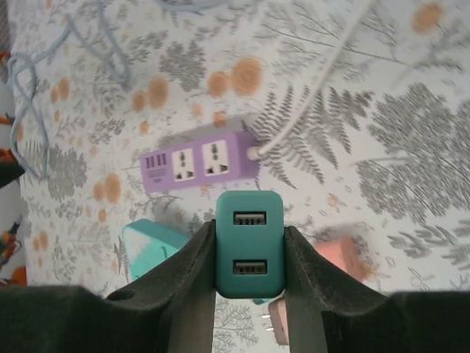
1. Does the purple socket strip fail to be nearer the lens than the teal plug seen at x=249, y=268?
Yes.
2. A robot reported the teal plug as the more distant object compared with the purple socket strip. Was that report accurate?
No.
